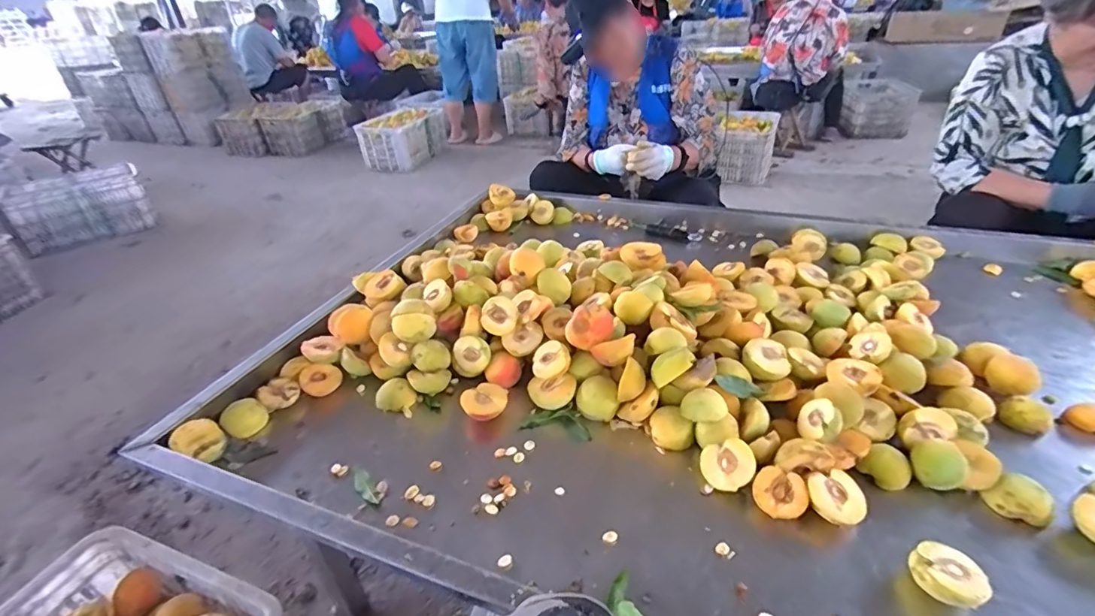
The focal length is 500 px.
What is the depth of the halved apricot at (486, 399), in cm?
73.3
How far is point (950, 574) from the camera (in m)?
0.48
